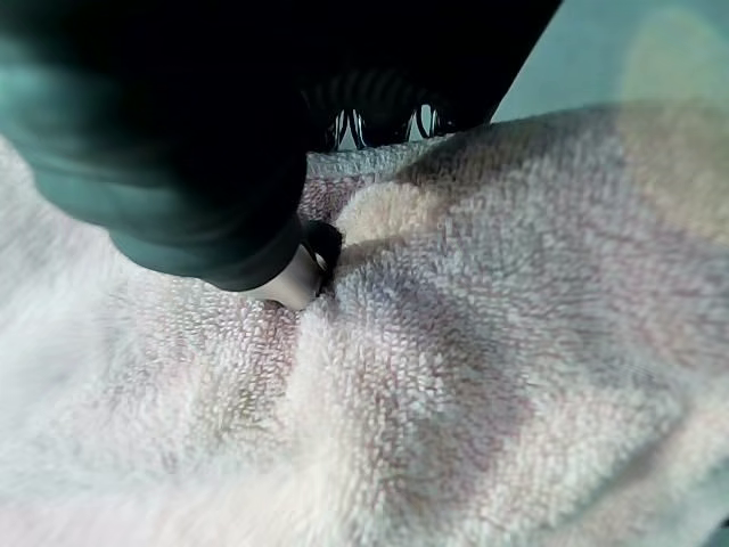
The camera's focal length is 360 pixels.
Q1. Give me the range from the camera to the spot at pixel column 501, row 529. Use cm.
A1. 8.7 centimetres

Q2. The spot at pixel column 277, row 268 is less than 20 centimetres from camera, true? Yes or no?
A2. yes

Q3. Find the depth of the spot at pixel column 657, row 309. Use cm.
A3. 10.2 centimetres

